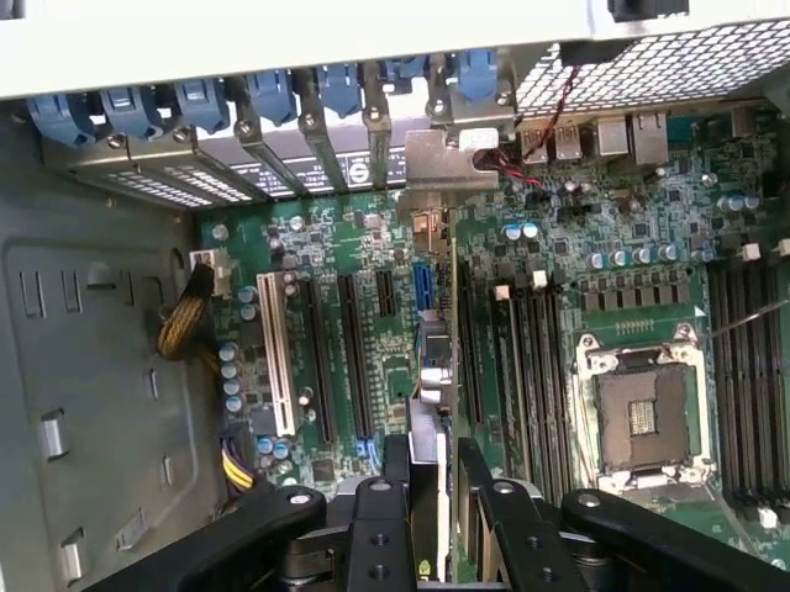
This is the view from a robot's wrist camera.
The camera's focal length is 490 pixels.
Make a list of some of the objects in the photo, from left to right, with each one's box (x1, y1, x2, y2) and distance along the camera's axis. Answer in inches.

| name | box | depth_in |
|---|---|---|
| blue plastic clip | [27, 94, 96, 148] | 5.4 |
| blue plastic clip | [100, 86, 163, 139] | 5.4 |
| black cable bundle | [157, 263, 218, 372] | 7.7 |
| blue plastic clip | [174, 79, 230, 133] | 5.4 |
| green motherboard | [199, 113, 790, 566] | 10.3 |
| silver metal bracket | [235, 101, 310, 197] | 5.9 |
| blue plastic clip | [246, 69, 297, 126] | 5.4 |
| silver metal bracket | [293, 69, 348, 192] | 6.0 |
| blue plastic clip | [316, 63, 362, 118] | 5.5 |
| silver metal bracket | [362, 62, 393, 190] | 6.0 |
| blue plastic clip | [384, 56, 428, 83] | 5.6 |
| silver metal bracket | [426, 54, 453, 127] | 6.0 |
| silver metal bracket | [447, 80, 516, 141] | 6.1 |
| blue plastic clip | [457, 49, 497, 102] | 5.5 |

